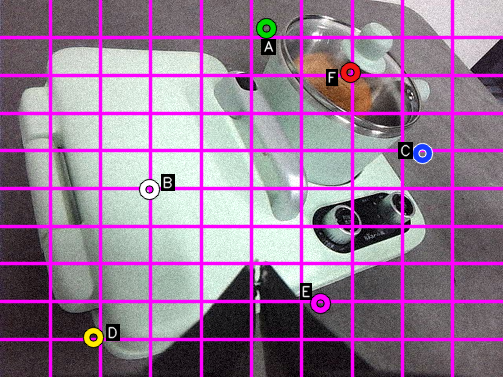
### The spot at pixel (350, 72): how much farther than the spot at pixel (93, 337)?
Depth difference is 7.2 centimeters.

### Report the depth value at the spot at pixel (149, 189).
That's 26.1 centimeters.

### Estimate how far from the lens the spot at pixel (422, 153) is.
Approximately 59.2 centimeters.

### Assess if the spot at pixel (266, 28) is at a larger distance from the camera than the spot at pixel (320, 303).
Yes.

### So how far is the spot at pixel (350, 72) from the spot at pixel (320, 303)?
Close to 23.2 centimeters.

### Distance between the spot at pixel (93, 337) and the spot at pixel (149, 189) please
Best guess: 12.3 centimeters.

